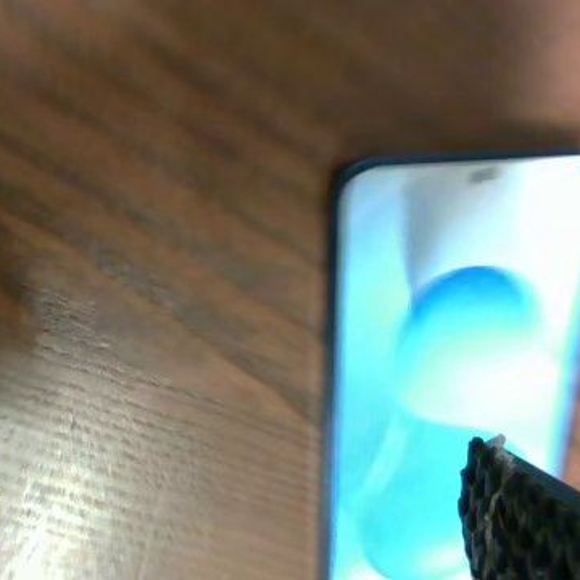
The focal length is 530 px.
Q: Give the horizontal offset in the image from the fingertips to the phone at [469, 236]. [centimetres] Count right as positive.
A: 6.0
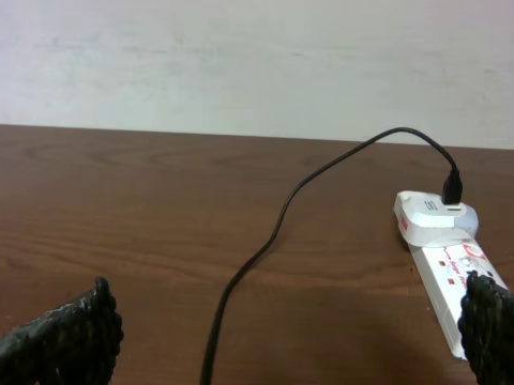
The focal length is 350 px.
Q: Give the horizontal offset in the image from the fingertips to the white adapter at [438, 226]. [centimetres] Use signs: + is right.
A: 14.1
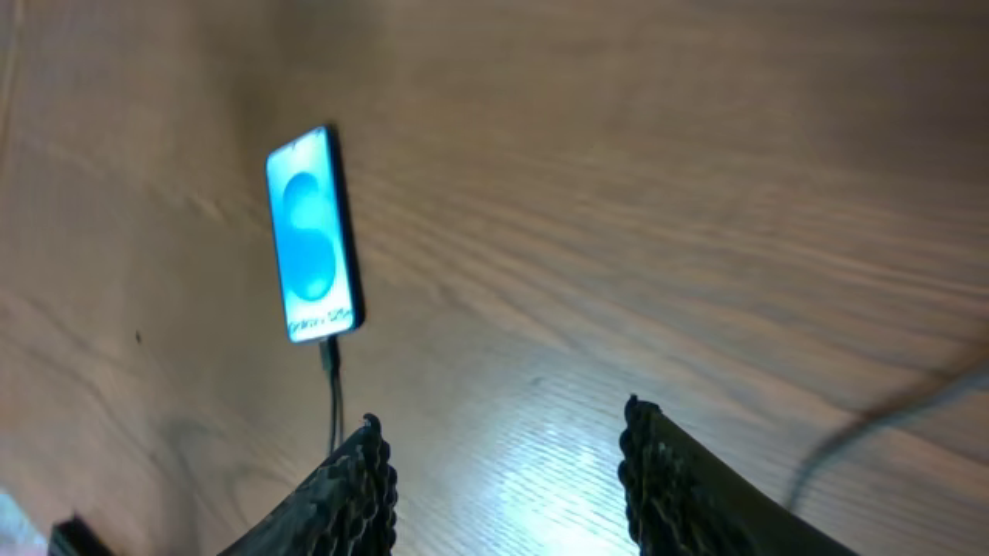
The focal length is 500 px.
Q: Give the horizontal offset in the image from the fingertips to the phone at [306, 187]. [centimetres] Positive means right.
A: -14.3
